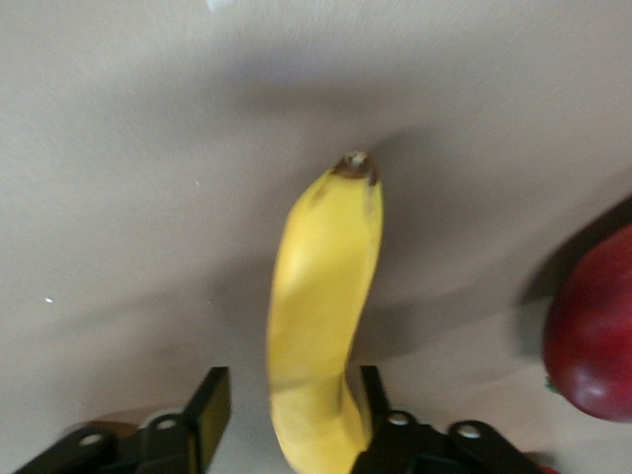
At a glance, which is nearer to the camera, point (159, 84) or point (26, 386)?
point (159, 84)

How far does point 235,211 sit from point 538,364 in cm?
16.8

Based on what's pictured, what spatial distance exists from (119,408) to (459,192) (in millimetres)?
205

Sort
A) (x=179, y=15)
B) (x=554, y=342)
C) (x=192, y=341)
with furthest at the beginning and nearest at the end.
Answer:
(x=192, y=341)
(x=554, y=342)
(x=179, y=15)

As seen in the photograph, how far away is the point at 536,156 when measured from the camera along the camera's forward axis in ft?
0.47

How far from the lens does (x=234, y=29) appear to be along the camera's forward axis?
0.12m

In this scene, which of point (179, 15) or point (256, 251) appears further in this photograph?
point (256, 251)

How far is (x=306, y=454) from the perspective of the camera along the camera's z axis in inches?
6.36

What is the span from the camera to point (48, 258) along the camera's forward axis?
0.16 meters

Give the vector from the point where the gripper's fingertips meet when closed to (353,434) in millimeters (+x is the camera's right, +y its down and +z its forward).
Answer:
(26, 24, 7)

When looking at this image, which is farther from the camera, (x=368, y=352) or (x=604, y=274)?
(x=368, y=352)

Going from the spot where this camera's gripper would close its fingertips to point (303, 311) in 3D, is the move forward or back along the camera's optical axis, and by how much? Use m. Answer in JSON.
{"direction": "back", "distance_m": 0.031}

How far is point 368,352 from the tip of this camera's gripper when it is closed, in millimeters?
43

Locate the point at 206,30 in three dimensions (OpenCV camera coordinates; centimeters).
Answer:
(-3.7, -6.9, 12.4)

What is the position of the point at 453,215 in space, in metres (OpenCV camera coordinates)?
(0.055, -0.010, 0.155)

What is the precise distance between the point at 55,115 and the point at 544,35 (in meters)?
0.17

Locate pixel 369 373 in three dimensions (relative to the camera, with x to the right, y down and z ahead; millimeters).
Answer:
(20, 52, 149)

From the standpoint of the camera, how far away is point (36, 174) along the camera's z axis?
14.5 centimetres

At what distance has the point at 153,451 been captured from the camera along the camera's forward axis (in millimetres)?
97

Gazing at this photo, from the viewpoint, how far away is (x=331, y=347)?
0.14 m

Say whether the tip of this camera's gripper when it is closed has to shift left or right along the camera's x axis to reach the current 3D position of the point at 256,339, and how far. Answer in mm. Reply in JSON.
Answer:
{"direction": "left", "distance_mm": 20}

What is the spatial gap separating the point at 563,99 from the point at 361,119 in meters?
0.07

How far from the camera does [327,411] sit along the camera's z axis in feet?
0.51

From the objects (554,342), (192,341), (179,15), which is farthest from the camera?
(192,341)

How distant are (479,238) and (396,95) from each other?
69 millimetres

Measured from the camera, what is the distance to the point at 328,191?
0.406 ft

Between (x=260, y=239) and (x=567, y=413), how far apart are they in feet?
0.64
